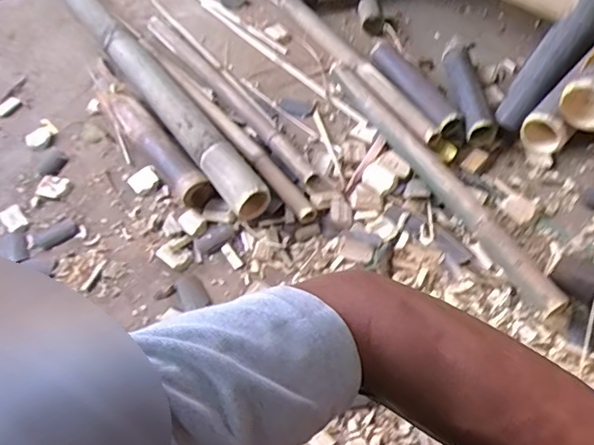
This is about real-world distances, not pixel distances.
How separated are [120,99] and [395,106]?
0.535m

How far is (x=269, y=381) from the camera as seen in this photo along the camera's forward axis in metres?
0.241

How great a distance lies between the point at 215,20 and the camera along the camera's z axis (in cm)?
124.5

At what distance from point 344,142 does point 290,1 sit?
1.519 ft

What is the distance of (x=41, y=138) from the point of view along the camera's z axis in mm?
1053

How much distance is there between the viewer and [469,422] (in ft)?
0.891

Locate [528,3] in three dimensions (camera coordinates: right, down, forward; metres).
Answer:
(0.420, -0.398, 0.938)

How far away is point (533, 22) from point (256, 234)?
0.823m

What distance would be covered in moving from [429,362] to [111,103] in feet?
3.023

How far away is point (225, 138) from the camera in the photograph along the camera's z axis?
36.77 inches

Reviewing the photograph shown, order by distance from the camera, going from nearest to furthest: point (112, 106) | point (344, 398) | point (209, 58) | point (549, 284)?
point (344, 398)
point (549, 284)
point (112, 106)
point (209, 58)

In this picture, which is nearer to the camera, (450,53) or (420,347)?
(420,347)

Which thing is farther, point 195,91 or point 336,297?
point 195,91

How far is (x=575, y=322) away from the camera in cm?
77.3

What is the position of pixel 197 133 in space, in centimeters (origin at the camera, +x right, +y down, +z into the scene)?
(-17.9, -15.9, 93.5)

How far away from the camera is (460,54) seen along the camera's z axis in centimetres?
106.0

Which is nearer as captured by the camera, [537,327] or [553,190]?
[537,327]

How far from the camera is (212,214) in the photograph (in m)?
0.924

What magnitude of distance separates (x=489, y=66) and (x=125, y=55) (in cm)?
76.1

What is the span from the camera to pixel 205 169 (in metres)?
0.915

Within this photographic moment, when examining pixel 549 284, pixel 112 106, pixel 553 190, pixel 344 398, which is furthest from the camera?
pixel 112 106

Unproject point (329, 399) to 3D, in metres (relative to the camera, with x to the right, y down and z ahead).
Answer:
(0.016, 0.087, 0.256)

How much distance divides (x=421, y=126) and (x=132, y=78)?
0.583 meters
